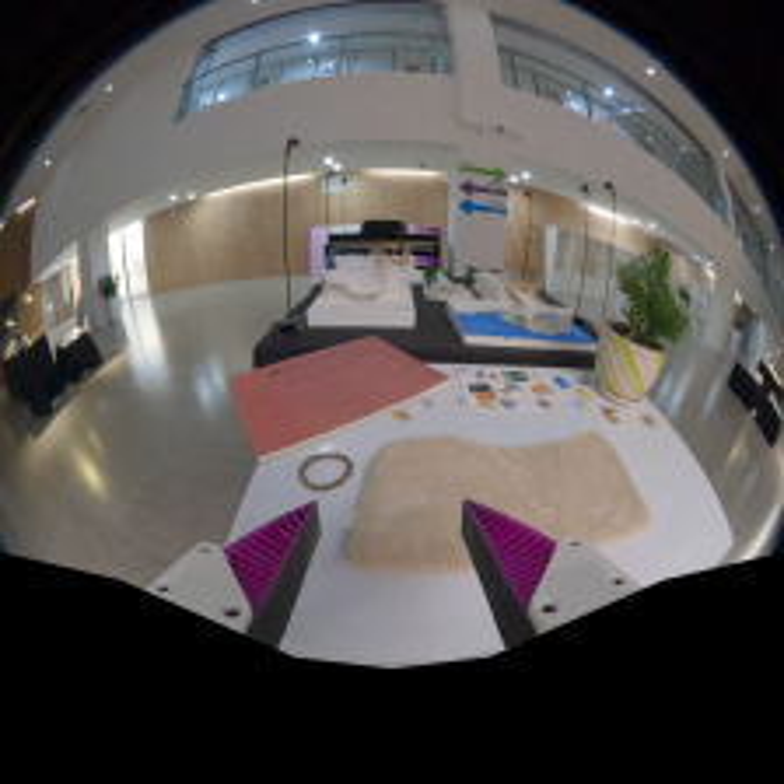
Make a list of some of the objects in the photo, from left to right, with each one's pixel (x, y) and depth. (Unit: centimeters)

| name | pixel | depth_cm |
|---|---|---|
| red folder | [281, 407] | 49.7 |
| black machine | [390, 236] | 342.1 |
| beige towel | [407, 519] | 30.6 |
| sticker sheet | [505, 390] | 57.6 |

